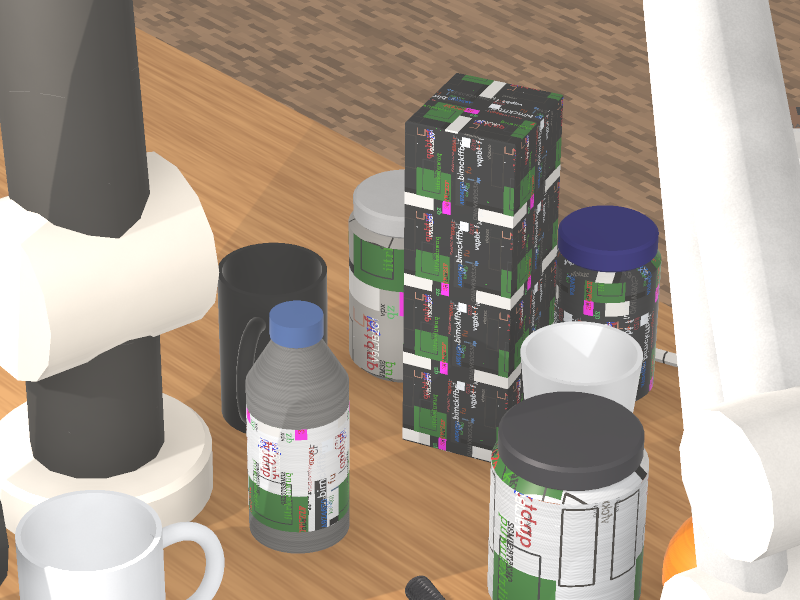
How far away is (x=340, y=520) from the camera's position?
153.6 cm

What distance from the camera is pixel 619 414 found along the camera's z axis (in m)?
1.456

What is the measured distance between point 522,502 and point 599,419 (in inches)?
2.58

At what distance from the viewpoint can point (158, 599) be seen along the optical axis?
1401mm

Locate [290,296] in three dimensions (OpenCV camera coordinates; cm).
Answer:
(-6.5, -0.2, 158.6)

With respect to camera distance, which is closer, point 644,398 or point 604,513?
point 604,513

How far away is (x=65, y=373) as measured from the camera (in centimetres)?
149.9

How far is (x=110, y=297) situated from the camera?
1.461 m

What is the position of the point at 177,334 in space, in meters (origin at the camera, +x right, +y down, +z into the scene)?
(-0.145, 0.022, 1.739)

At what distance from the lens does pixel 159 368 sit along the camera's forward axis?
1538 millimetres

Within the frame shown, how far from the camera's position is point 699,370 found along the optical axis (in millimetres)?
1125

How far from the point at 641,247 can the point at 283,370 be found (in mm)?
257

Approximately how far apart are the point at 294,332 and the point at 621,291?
24.0cm

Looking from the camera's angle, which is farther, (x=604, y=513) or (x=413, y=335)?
(x=413, y=335)

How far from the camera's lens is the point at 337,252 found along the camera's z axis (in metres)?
1.833

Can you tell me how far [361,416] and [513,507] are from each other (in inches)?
9.48

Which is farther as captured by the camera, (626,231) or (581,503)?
(626,231)
